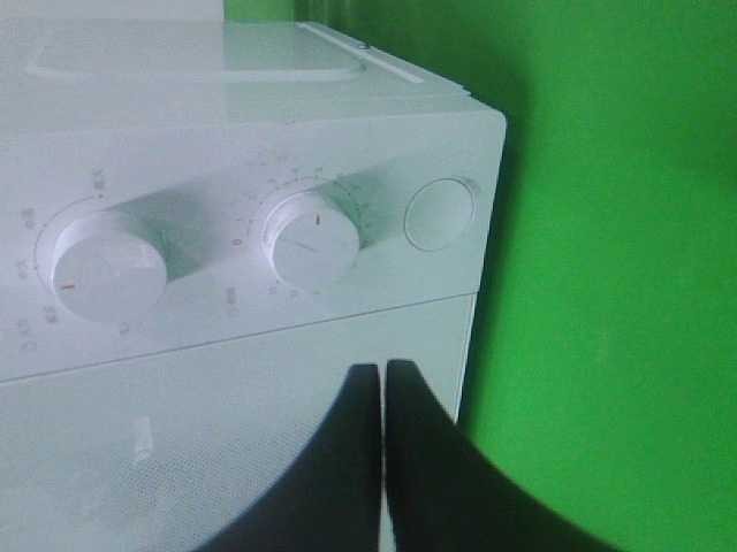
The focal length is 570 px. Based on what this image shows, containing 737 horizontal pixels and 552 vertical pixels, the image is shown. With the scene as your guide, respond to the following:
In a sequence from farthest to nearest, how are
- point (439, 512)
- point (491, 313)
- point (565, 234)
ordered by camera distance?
point (491, 313)
point (565, 234)
point (439, 512)

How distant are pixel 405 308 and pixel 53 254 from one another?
15.2 centimetres

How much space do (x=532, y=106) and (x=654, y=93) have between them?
0.067 meters

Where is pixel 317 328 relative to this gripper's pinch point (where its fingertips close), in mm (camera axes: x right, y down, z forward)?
(-24, 3, 148)

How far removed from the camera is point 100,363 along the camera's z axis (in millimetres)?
238

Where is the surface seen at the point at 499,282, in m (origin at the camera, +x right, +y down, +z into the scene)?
(0.066, 0.014, 0.293)

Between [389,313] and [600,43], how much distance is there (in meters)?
0.146

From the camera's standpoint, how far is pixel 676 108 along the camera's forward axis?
19.3cm

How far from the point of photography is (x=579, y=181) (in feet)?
0.776

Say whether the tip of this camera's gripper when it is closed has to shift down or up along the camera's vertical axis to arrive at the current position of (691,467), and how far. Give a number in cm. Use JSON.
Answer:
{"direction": "down", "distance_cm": 4.0}

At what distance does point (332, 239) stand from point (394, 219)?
37mm

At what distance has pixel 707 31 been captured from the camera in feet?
0.595

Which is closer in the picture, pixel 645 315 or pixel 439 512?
pixel 439 512

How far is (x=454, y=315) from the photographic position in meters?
0.295

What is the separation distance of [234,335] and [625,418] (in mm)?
162

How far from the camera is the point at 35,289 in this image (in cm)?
21.3

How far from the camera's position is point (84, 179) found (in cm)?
20.1

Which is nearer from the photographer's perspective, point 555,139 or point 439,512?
point 439,512

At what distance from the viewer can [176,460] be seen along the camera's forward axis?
275 millimetres

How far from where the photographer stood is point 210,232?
0.226 m

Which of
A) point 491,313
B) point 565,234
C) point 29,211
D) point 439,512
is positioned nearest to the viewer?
point 439,512

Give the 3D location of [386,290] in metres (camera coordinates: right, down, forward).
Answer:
(0.008, 0.017, 0.271)

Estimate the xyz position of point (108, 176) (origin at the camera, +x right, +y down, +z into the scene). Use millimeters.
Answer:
(-91, -27, 203)

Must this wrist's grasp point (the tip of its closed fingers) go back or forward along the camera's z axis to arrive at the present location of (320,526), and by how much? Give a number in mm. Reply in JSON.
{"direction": "back", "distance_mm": 58}

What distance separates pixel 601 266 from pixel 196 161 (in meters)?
0.160

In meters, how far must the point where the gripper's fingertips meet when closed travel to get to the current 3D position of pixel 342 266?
0.118
